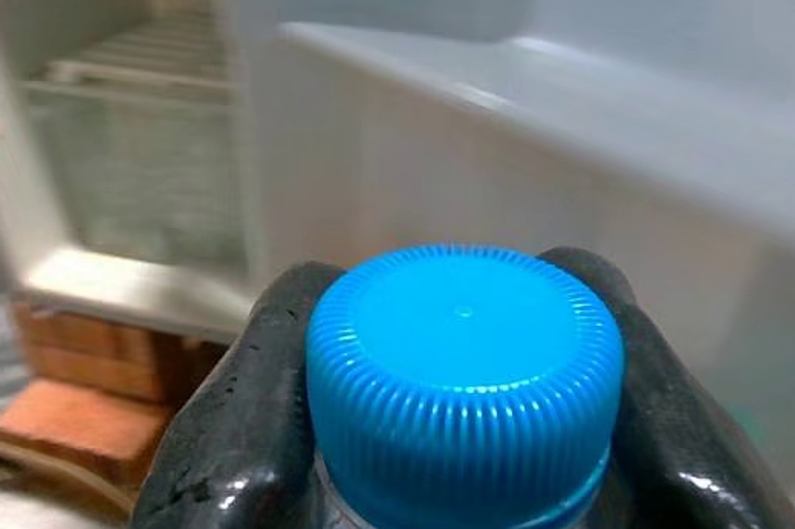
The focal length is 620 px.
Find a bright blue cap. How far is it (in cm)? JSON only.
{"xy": [465, 366], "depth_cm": 5.9}
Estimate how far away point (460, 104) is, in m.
0.250
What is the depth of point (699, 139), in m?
0.214
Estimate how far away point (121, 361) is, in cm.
80.7
